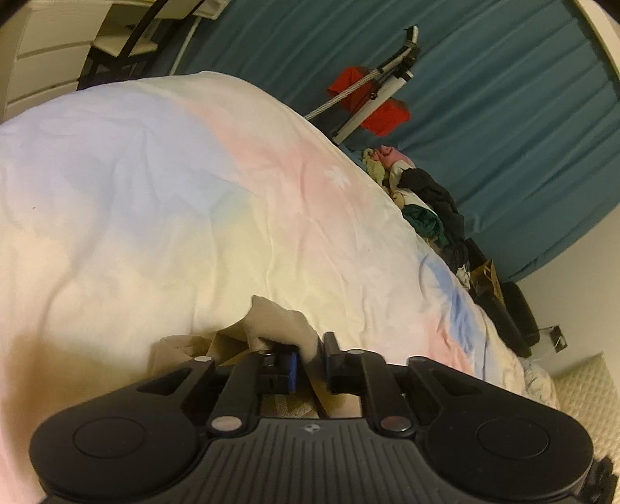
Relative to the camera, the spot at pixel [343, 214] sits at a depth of 20.6 inches.
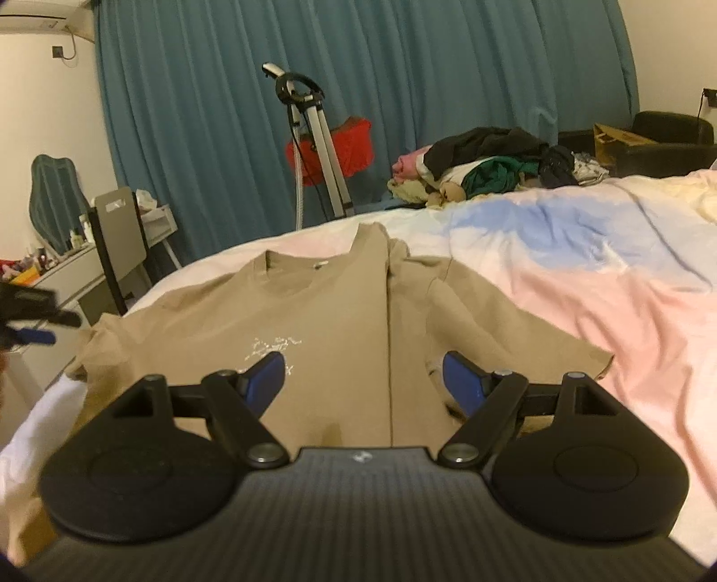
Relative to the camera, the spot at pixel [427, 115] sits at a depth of 59.8 inches.
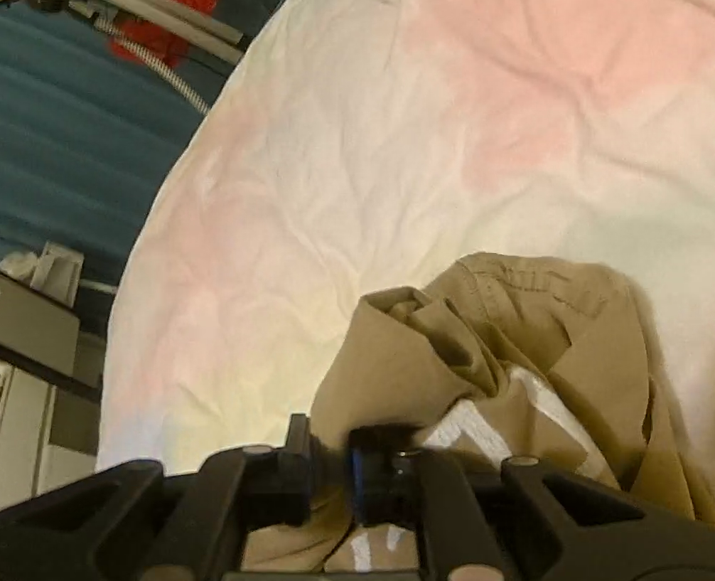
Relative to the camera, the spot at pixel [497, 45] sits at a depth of 10.9 inches.
